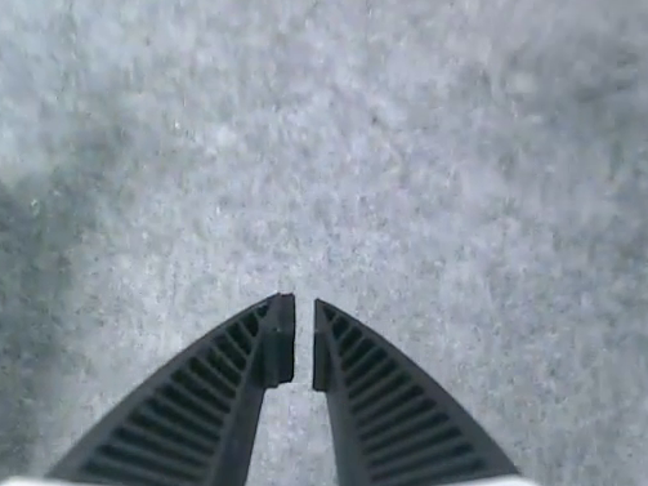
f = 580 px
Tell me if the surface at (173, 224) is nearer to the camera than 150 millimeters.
No.
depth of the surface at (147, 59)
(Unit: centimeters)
28.3 centimeters.
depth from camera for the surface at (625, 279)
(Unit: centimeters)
27.7 centimeters.
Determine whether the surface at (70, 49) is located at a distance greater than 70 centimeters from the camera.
No.
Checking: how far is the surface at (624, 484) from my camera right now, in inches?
11.2 inches.
